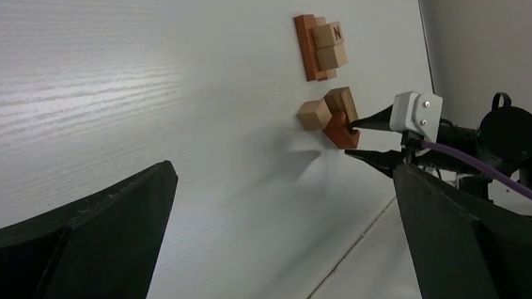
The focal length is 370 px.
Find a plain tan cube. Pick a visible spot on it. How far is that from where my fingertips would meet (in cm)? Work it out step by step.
Where the fingertips would meet: pixel (282, 173), depth ≈ 14.9 cm
Plain tan cube: pixel (313, 113), depth ≈ 47.5 cm
Forward = object depth - fingertip depth = 47.5 - 14.9 = 32.6 cm
Right of the fingertips ≈ 2.5 cm
Down from the fingertips ≈ -3.7 cm
Distance = √(forward² + right² + down²) = √(32.6² + 2.5² + (-3.7)²) = 32.9 cm
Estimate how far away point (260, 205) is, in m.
0.418
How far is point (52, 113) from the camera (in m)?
0.255
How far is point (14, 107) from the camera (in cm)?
23.7
